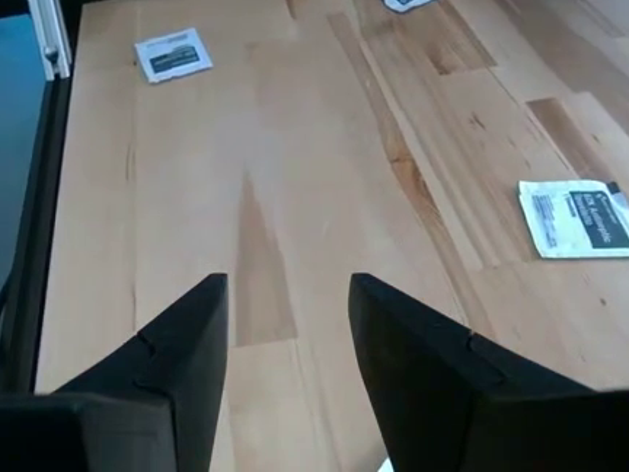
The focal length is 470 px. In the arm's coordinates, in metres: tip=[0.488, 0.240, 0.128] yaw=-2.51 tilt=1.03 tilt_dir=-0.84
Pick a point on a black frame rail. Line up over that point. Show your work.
Black frame rail: at (56, 166)
Where the gripper would land: (322, 427)
Gap right in the picture ≈ -0.161 m
Gap up in the picture ≈ 0.165 m
Picture right, in the arm's axes = (cos(yaw), sin(yaw)) = (cos(-2.51), sin(-2.51)) = (-0.807, -0.590)
Picture up, in the arm's axes = (-sin(yaw), cos(yaw)) = (0.590, -0.807)
Move = gap right * picture right + gap up * picture up = -0.161 * (-0.807, -0.590) + 0.165 * (0.590, -0.807) = (0.227, -0.038) m
Goal = tip + move = (0.488, 0.240) + (0.227, -0.038) = (0.715, 0.202) m
Length of the move = sqrt(0.227^2 + (-0.038)^2) = 0.230 m
Lined up to begin with (within 0.02 m)? 0.230 >= 0.02, so no
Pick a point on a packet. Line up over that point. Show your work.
Packet: at (584, 220)
Where the gripper would land: (322, 427)
Gap right in the picture ≈ 0.151 m
Gap up in the picture ≈ 0.100 m
Picture right, in the arm's axes = (cos(yaw), sin(yaw)) = (cos(-2.51), sin(-2.51)) = (-0.807, -0.590)
Picture up, in the arm's axes = (-sin(yaw), cos(yaw)) = (0.590, -0.807)
Move = gap right * picture right + gap up * picture up = 0.151 * (-0.807, -0.590) + 0.100 * (0.590, -0.807) = (-0.063, -0.170) m
Goal = tip + move = (0.488, 0.240) + (-0.063, -0.170) = (0.425, 0.070) m
Length of the move = sqrt((-0.063)^2 + (-0.170)^2) = 0.181 m
Lined up to begin with (within 0.02 m)? 0.181 >= 0.02, so no
